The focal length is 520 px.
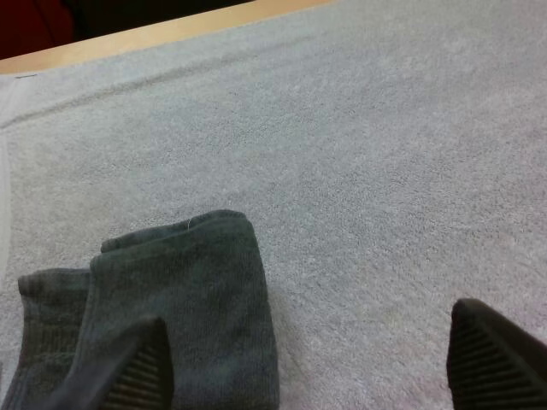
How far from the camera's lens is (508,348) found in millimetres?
78

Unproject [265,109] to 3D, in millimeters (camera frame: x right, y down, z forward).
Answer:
(-17, -88, 437)

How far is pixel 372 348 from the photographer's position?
288 millimetres

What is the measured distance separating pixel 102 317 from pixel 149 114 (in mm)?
210

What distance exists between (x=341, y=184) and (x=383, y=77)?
0.453 feet

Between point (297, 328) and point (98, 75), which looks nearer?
point (297, 328)

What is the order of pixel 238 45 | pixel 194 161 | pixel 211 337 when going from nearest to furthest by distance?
pixel 211 337 → pixel 194 161 → pixel 238 45

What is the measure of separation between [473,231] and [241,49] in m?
0.293

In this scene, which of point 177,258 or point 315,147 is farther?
point 315,147

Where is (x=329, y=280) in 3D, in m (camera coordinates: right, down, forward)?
(0.027, 0.041, 0.319)

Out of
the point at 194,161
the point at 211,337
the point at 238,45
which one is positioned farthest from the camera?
the point at 238,45

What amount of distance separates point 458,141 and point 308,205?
128 millimetres

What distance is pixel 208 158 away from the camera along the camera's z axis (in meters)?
0.400

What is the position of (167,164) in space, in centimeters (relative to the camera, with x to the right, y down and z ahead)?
(-9.0, -3.8, 39.8)

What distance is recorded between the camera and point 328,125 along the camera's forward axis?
41.6cm

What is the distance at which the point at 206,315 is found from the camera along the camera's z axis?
0.283 m

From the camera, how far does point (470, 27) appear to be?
0.503 m

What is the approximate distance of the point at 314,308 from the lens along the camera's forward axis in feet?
1.008

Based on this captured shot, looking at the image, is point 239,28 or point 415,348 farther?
point 239,28

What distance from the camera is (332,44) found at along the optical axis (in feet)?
1.642

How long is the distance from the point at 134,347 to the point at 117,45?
50.6 cm

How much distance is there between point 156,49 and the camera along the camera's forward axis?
0.517 metres

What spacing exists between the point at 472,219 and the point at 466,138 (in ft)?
0.266
